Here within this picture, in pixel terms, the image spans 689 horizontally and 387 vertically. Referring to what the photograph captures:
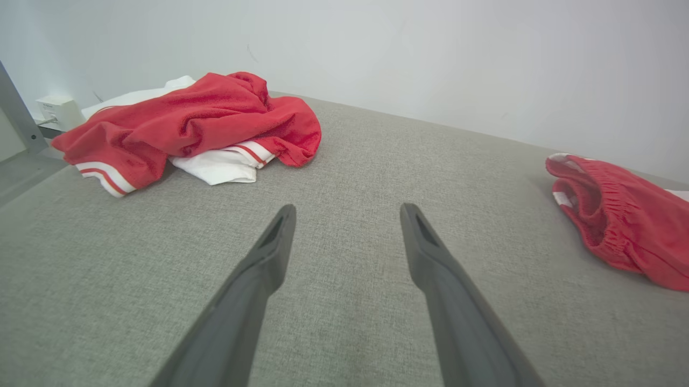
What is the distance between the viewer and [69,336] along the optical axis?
14.1 cm

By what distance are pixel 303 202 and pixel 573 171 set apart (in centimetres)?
27.1

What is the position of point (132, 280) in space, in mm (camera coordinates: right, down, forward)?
(-139, 50, 167)

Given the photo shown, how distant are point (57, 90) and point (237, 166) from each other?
0.889m

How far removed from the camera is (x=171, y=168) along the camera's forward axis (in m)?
0.244

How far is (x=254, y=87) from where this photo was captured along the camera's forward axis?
0.872 ft

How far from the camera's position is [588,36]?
45.8 cm

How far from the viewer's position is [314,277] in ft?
0.594

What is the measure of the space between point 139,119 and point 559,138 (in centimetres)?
76.3

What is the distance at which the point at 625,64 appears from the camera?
47.3 centimetres

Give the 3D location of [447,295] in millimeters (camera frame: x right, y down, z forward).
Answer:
(28, 25, 71)

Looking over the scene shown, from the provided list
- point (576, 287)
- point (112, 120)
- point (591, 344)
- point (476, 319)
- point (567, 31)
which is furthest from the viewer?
point (567, 31)

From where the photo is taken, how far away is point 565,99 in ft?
1.737

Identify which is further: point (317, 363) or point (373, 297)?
point (373, 297)

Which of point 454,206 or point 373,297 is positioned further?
point 454,206

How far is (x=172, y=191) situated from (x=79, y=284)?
92mm

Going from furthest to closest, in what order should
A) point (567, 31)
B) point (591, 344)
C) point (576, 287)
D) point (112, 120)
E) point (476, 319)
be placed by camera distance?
point (567, 31) → point (112, 120) → point (576, 287) → point (591, 344) → point (476, 319)

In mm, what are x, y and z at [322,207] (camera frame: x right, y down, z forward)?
(-19, 3, 226)

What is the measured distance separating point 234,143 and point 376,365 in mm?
208

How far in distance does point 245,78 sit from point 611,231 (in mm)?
364

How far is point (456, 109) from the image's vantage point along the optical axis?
577 mm

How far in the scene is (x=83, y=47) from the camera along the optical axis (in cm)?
60.8
